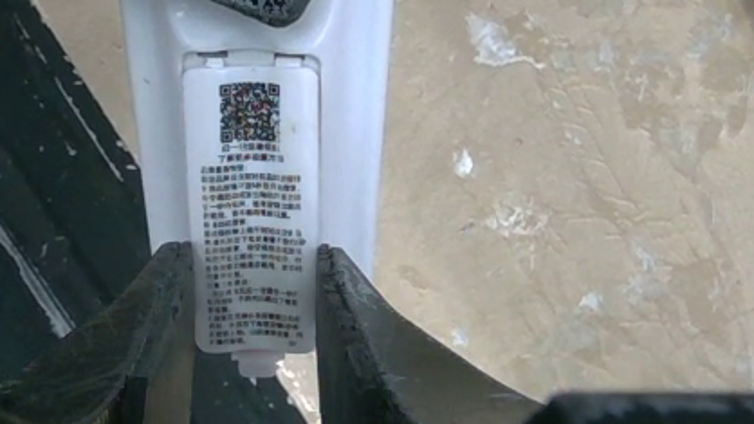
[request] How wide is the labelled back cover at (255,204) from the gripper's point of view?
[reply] 2.3 cm
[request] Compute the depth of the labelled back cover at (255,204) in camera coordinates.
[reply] 14.0 cm
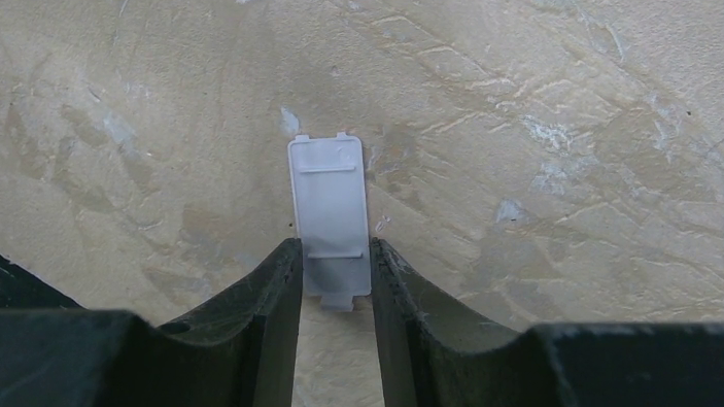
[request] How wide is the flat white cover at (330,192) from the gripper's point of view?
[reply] 2.4 cm
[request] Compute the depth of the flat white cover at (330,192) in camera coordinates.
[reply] 14.7 cm
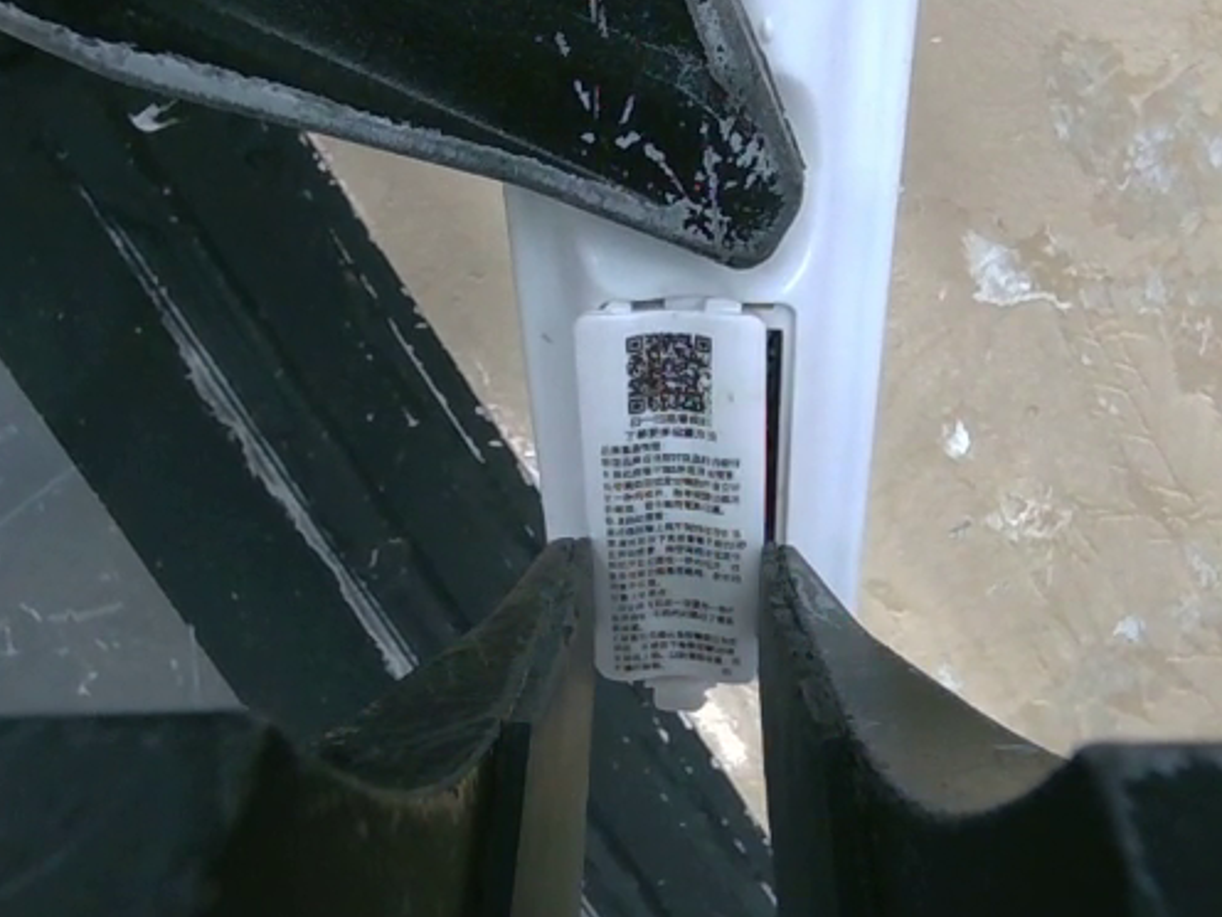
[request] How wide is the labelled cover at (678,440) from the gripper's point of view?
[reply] 2.4 cm
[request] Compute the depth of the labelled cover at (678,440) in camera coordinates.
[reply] 14.1 cm
